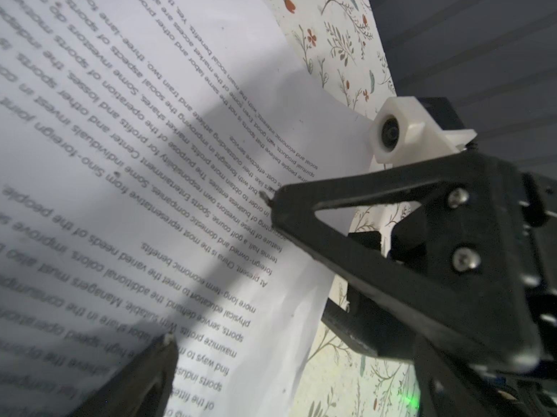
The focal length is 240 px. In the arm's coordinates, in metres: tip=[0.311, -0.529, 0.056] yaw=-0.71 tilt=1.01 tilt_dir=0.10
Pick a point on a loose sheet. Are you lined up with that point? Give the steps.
Loose sheet: pixel (137, 160)
Going straight down, the gripper lands at: (234, 329)
Gap right in the picture ≈ -0.050 m
Gap up in the picture ≈ 0.068 m
Picture right, in the arm's axes = (cos(yaw), sin(yaw)) = (cos(-0.71), sin(-0.71)) = (0.758, -0.652)
Picture up, in the arm's axes = (-sin(yaw), cos(yaw)) = (0.652, 0.758)
Move = gap right × picture right + gap up × picture up = -0.050 × (0.758, -0.652) + 0.068 × (0.652, 0.758) = (0.006, 0.084) m
New position = tip + move = (0.311, -0.529) + (0.006, 0.084) = (0.317, -0.445) m
Length of the move = √(0.006² + 0.084²) = 0.084 m
Lined up (within 0.02 m)? 0.084 ≥ 0.02, so no
